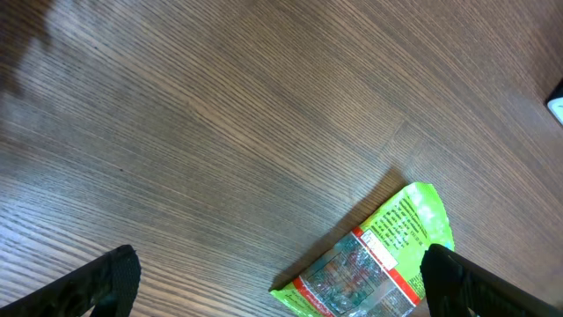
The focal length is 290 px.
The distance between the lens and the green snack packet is 27.3 cm.
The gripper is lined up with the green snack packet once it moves 7.7 cm to the right and 15.3 cm down.
